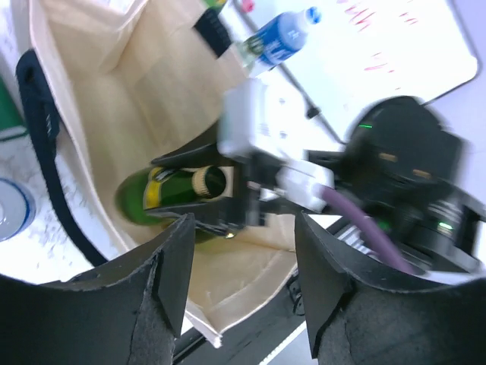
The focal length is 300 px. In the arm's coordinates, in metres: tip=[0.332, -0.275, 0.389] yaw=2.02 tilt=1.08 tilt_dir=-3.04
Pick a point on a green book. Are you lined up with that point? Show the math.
Green book: pixel (16, 123)
Spot straight below the gripper: (160, 217)
Gap right in the image ≈ -0.128 m
Gap up in the image ≈ 0.110 m
Image right, in the arm's axes = (cos(yaw), sin(yaw)) = (cos(2.02), sin(2.02)) = (-0.434, 0.901)
Image up, in the arm's axes = (-sin(yaw), cos(yaw)) = (-0.901, -0.434)
Move = gap right × image right + gap up × image up = -0.128 × (-0.434, 0.901) + 0.110 × (-0.901, -0.434) = (-0.044, -0.163) m
Target = tip + move = (0.332, -0.275) + (-0.044, -0.163) = (0.288, -0.438) m
Length of the move = √((-0.044)² + (-0.163)²) = 0.169 m
Lined up (within 0.02 m)? 0.169 ≥ 0.02, so no
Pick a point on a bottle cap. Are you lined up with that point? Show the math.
Bottle cap: pixel (209, 178)
Spot straight below the gripper: (160, 217)
Gap right in the image ≈ 0.026 m
Gap up in the image ≈ 0.033 m
Image right, in the arm's axes = (cos(yaw), sin(yaw)) = (cos(2.02), sin(2.02)) = (-0.434, 0.901)
Image up, in the arm's axes = (-sin(yaw), cos(yaw)) = (-0.901, -0.434)
Move = gap right × image right + gap up × image up = 0.026 × (-0.434, 0.901) + 0.033 × (-0.901, -0.434) = (-0.041, 0.009) m
Target = tip + move = (0.332, -0.275) + (-0.041, 0.009) = (0.291, -0.266) m
Length of the move = √((-0.041)² + 0.009²) = 0.042 m
Lined up (within 0.02 m)? 0.042 ≥ 0.02, so no
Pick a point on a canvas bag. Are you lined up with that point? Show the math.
Canvas bag: pixel (137, 83)
Spot straight below the gripper: (160, 217)
Gap right in the image ≈ 0.010 m, after correcting for the viewing angle (in raw pixels, the point is left of the landing spot)
Gap up in the image ≈ 0.197 m
Image right, in the arm's axes = (cos(yaw), sin(yaw)) = (cos(2.02), sin(2.02)) = (-0.434, 0.901)
Image up, in the arm's axes = (-sin(yaw), cos(yaw)) = (-0.901, -0.434)
Move = gap right × image right + gap up × image up = 0.010 × (-0.434, 0.901) + 0.197 × (-0.901, -0.434) = (-0.182, -0.076) m
Target = tip + move = (0.332, -0.275) + (-0.182, -0.076) = (0.150, -0.351) m
Length of the move = √((-0.182)² + (-0.076)²) = 0.197 m
Lined up (within 0.02 m)? 0.197 ≥ 0.02, so no
